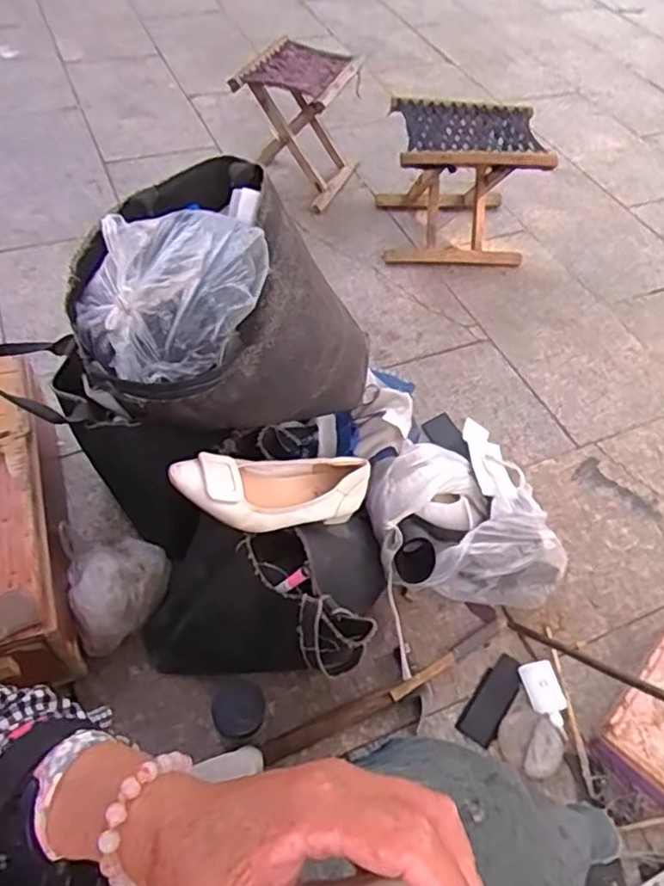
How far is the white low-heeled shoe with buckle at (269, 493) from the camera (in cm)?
74.2
